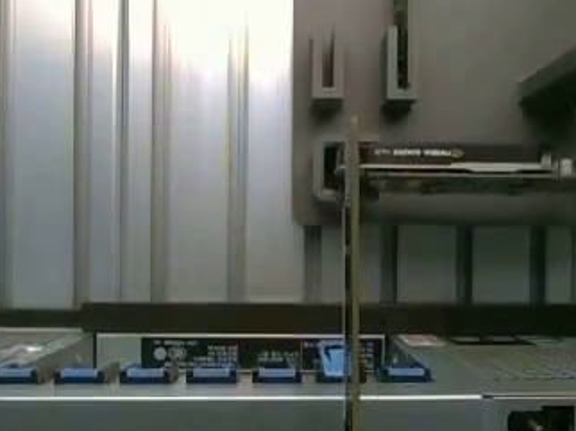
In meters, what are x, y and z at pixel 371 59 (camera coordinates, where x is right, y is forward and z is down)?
(0.043, 0.362, -0.079)

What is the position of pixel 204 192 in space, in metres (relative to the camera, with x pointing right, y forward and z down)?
(-0.042, 0.366, -0.012)

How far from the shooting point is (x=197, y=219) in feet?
1.20

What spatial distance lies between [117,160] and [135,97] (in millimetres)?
33

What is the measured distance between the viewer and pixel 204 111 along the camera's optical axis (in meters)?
0.37

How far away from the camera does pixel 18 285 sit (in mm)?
363

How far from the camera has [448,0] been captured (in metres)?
0.36

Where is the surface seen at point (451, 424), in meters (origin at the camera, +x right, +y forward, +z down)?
(0.046, 0.194, 0.059)

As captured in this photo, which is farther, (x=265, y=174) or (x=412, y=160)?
(x=265, y=174)

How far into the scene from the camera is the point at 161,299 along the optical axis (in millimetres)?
362

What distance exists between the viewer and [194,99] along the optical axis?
36.9 centimetres

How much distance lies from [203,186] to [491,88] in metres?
0.16

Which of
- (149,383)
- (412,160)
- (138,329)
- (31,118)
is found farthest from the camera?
(31,118)

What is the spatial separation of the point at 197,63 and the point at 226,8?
0.106 feet

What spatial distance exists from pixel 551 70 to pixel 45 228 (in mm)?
259

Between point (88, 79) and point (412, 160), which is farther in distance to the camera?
point (88, 79)

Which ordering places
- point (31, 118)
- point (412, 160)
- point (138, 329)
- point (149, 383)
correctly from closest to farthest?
point (149, 383)
point (412, 160)
point (138, 329)
point (31, 118)

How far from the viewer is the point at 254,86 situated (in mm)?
370

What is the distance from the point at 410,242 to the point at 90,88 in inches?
7.20

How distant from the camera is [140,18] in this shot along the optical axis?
0.37m

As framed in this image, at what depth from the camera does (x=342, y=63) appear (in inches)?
13.76

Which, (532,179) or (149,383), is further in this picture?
(532,179)

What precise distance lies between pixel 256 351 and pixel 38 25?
200 mm
